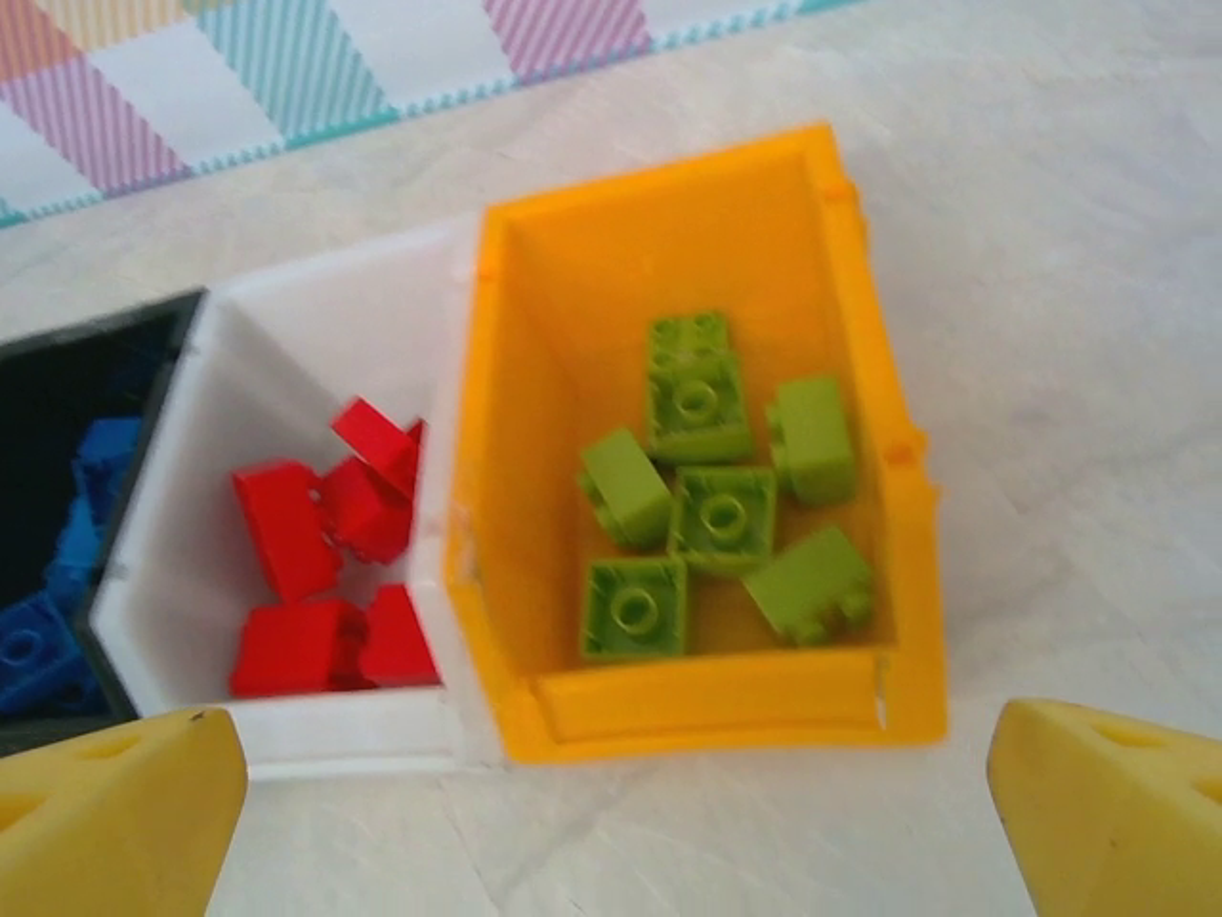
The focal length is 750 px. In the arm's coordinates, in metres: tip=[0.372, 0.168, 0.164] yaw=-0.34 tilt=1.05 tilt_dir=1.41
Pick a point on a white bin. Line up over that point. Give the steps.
White bin: pixel (287, 363)
Where the gripper would land: (769, 848)
Gap right in the picture ≈ -0.166 m
Gap up in the picture ≈ 0.177 m
Picture right, in the arm's axes = (cos(yaw), sin(yaw)) = (cos(-0.34), sin(-0.34)) = (0.943, -0.333)
Picture up, in the arm's axes = (-sin(yaw), cos(yaw)) = (0.333, 0.943)
Move = gap right × picture right + gap up × picture up = -0.166 × (0.943, -0.333) + 0.177 × (0.333, 0.943) = (-0.098, 0.222) m
Goal = tip + move = (0.372, 0.168) + (-0.098, 0.222) = (0.274, 0.390) m
Length of the move = √((-0.098)² + 0.222²) = 0.243 m
Lined up before the move (within 0.02 m)? 0.243 ≥ 0.02, so no
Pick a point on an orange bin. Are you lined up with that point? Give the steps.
Orange bin: pixel (650, 230)
Where the gripper would land: (769, 848)
Gap right in the picture ≈ -0.009 m
Gap up in the picture ≈ 0.181 m
Picture right, in the arm's axes = (cos(yaw), sin(yaw)) = (cos(-0.34), sin(-0.34)) = (0.943, -0.333)
Picture up, in the arm's axes = (-sin(yaw), cos(yaw)) = (0.333, 0.943)
Move = gap right × picture right + gap up × picture up = -0.009 × (0.943, -0.333) + 0.181 × (0.333, 0.943) = (0.052, 0.174) m
Goal = tip + move = (0.372, 0.168) + (0.052, 0.174) = (0.424, 0.342) m
Length of the move = √(0.052² + 0.174²) = 0.182 m
Lined up (within 0.02 m)? 0.182 ≥ 0.02, so no
